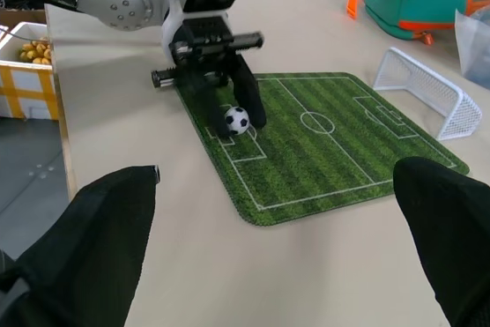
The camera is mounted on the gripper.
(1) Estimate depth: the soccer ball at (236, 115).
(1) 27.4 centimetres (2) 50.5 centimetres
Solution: 1
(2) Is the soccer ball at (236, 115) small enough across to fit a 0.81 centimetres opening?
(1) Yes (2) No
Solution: 2
